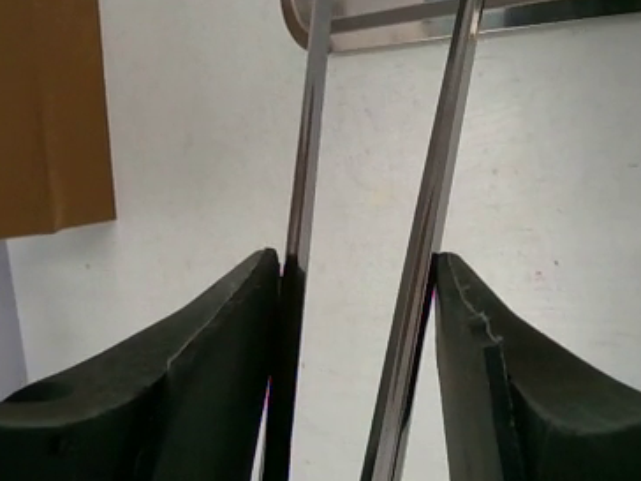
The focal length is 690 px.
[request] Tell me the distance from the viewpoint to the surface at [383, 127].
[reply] It's about 361 mm away.
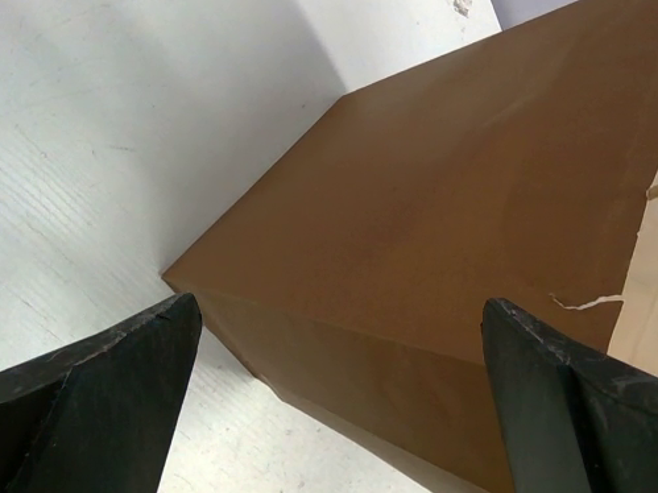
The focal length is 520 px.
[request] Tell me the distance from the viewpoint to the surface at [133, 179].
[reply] It's about 323 mm away.
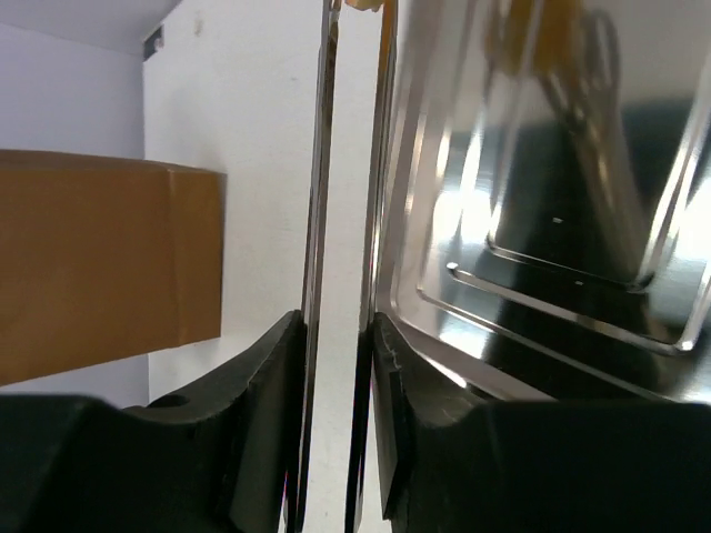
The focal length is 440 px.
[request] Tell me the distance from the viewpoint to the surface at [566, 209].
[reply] It's about 223 mm away.
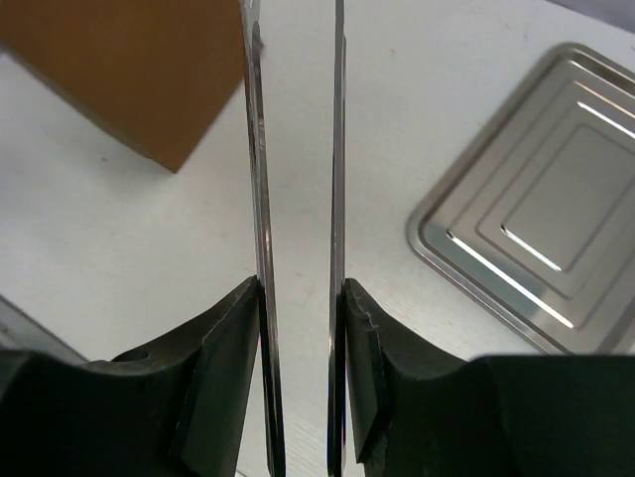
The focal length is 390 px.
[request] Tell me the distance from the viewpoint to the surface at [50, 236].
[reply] It's about 492 mm away.
